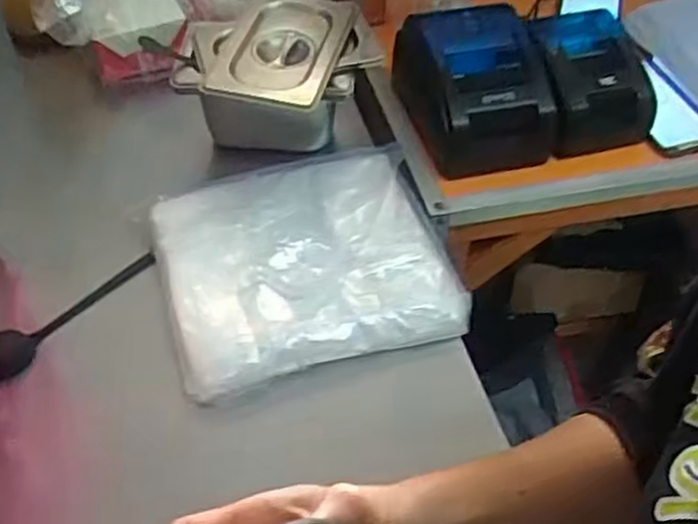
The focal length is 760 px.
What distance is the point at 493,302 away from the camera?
119.9 centimetres

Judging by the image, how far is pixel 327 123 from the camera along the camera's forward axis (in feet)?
2.692

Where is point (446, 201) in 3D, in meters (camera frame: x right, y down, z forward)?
(0.101, -0.063, 0.799)

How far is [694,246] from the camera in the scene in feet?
4.242

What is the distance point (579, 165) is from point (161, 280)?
0.471 metres

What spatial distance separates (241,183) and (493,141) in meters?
0.276

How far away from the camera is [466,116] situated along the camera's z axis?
80.6 cm

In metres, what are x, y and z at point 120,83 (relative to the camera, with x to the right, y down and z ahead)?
(-0.279, -0.219, 0.921)

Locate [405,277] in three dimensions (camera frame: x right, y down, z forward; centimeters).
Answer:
(5.0, 1.4, 69.3)

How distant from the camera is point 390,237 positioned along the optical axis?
2.374ft

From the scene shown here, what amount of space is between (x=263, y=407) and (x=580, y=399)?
2.866ft

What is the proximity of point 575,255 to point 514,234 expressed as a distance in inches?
15.87

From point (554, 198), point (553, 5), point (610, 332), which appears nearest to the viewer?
point (554, 198)

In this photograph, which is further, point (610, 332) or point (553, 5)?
point (610, 332)

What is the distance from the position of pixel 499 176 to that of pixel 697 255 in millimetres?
632

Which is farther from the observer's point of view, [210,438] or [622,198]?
[622,198]

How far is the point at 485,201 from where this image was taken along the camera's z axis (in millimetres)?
808

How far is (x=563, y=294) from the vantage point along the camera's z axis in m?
1.279

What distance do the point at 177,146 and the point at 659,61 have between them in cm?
62.1

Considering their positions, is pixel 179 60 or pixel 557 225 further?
pixel 557 225

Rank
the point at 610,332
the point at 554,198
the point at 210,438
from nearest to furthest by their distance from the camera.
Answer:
the point at 210,438, the point at 554,198, the point at 610,332

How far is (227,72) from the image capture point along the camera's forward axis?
71.4 cm

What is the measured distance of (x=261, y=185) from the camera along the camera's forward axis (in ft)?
2.493
